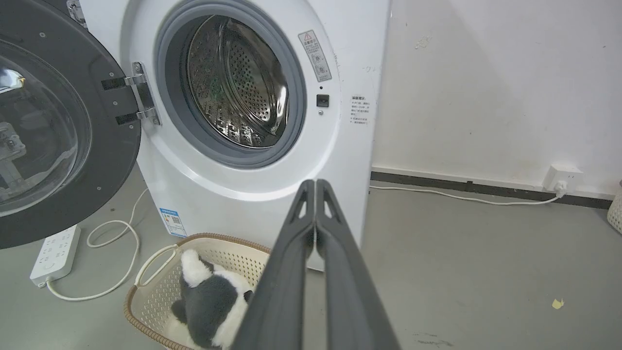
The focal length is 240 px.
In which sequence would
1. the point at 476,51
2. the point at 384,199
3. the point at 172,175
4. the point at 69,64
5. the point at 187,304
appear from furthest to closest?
the point at 384,199, the point at 476,51, the point at 172,175, the point at 187,304, the point at 69,64

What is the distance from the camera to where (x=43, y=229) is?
0.460 m

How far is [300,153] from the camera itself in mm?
494

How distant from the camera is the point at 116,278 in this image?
2.176 ft

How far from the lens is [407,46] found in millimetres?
780

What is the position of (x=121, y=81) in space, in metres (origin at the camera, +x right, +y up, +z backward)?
(-0.389, 0.185, -0.481)

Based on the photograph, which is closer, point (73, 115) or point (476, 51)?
point (73, 115)

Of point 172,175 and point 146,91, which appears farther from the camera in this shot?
point 172,175

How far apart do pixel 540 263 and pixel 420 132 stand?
546 millimetres

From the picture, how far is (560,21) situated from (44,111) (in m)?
1.230

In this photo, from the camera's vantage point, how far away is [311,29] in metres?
0.373

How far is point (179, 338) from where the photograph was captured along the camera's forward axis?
519 mm

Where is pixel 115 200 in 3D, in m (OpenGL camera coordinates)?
(-0.833, -0.123, -1.002)

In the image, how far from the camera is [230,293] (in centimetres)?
49.0

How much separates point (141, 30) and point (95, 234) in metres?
0.753

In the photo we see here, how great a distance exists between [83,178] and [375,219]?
82.3cm

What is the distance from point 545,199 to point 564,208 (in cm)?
7.0

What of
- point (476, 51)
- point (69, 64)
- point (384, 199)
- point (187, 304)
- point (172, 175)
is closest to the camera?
point (69, 64)

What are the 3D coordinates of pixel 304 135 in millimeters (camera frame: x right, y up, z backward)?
(-12, 72, -471)

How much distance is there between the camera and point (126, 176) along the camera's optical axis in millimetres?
538

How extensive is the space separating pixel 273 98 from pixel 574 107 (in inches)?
38.66

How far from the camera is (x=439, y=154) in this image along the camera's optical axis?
3.053ft

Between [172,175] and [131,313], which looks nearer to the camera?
[131,313]
